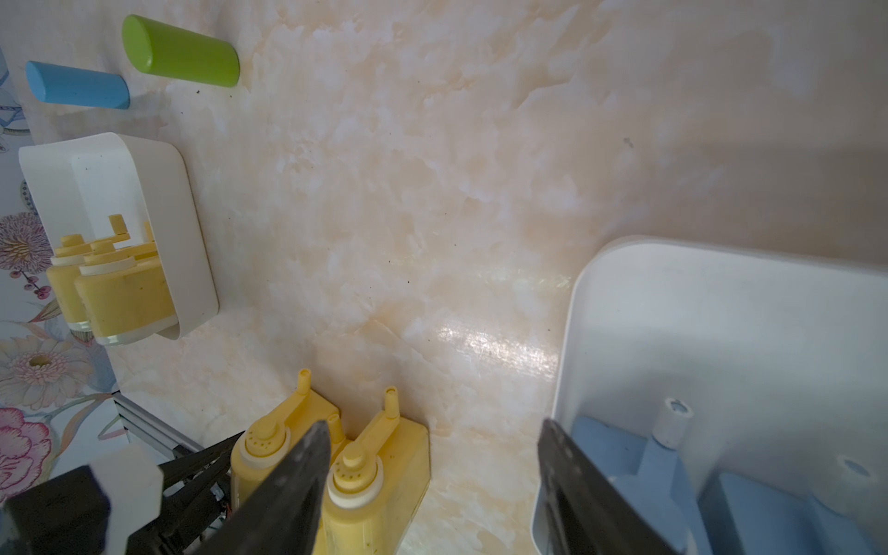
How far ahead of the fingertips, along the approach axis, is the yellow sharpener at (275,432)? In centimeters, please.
9.3 centimeters
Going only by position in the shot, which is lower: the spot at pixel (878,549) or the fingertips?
The spot at pixel (878,549)
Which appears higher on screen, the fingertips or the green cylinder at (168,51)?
The green cylinder at (168,51)
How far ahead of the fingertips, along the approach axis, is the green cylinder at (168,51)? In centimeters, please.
16.6 centimeters
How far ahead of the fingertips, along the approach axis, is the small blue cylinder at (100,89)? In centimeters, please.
26.0 centimeters
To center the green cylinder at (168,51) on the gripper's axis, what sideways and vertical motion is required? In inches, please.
Left: 6.7 inches / up: 4.5 inches
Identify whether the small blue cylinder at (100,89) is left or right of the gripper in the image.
Left
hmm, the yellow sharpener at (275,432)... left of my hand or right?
Left
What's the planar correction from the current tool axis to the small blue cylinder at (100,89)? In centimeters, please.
Left: 31.3 centimeters / up: 9.7 centimeters
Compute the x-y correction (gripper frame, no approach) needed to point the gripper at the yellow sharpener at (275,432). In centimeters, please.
Left: 12.0 centimeters / down: 12.0 centimeters
